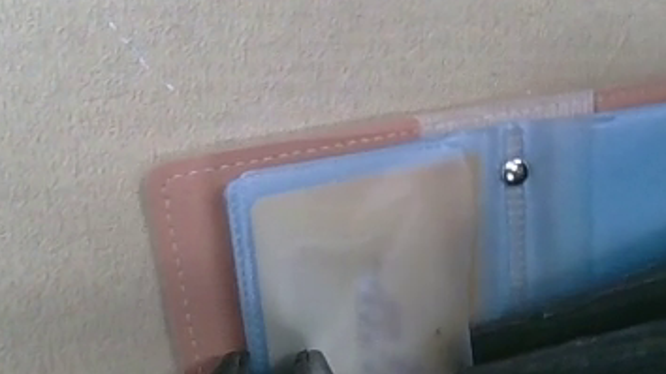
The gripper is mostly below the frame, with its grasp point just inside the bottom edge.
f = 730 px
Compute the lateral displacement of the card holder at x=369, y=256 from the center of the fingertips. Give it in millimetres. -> 20 right
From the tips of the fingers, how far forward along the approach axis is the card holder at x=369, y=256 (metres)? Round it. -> 0.02
